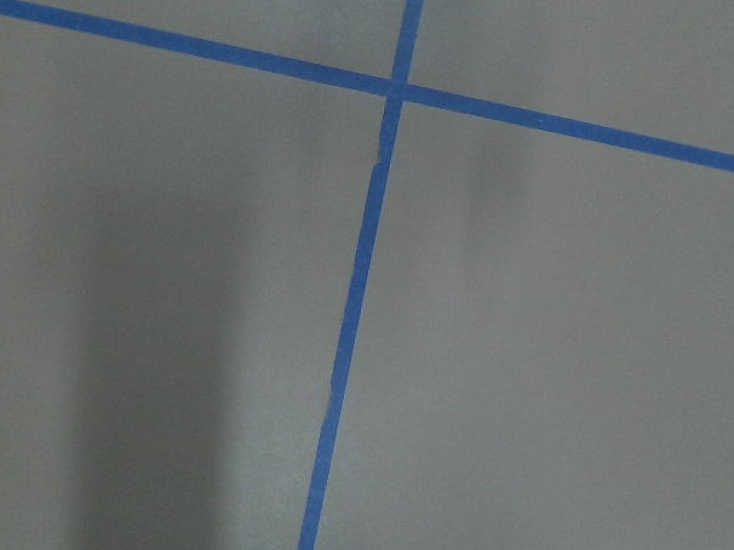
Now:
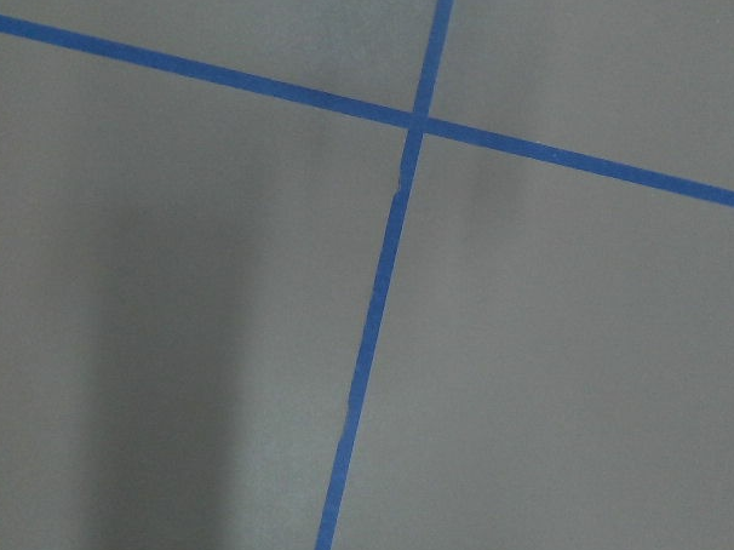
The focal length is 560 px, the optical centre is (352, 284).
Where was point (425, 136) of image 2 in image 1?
[405, 104]
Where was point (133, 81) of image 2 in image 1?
[96, 54]
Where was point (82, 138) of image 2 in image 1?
[46, 115]
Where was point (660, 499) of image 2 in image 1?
[658, 479]
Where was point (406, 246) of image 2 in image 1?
[387, 221]
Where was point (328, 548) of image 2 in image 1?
[314, 534]
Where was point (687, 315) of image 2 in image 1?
[685, 287]
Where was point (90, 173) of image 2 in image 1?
[55, 152]
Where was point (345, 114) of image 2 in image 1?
[320, 83]
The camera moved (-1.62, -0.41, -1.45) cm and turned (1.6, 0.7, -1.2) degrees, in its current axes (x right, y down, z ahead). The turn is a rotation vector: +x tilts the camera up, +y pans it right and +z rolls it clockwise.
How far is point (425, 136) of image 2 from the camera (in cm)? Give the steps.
In image 1: (405, 104)
Lens distortion: small
Corrected for the turn = (405, 104) rotated by (-1.6, -0.7, 1.2) degrees = (401, 122)
Disparity in x = 401 - 425 = -24 px
Pixels from centre = 401 - 352 = 49 px
Depth = (focal length * move right - pixels from centre * move ahead) / disparity = (560 * (-1.62) - 49 * (-1.45)) / (-24) = (-907.2 - (-71.05)) / (-24) = -836.15 / (-24) = 34.8 cm
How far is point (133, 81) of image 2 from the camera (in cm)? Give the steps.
In image 1: (96, 54)
Lens distortion: small
Corrected for the turn = (96, 54) rotated by (-1.6, -0.7, 1.2) degrees = (95, 66)
Disparity in x = 95 - 133 = -38 px
Pixels from centre = 95 - 352 = -257 px
Depth = (focal length * move right - pixels from centre * move ahead) / disparity = (560 * (-1.62) - (-257) * (-1.45)) / (-38) = (-907.2 - 372.65) / (-38) = -1279.85 / (-38) = 33.7 cm
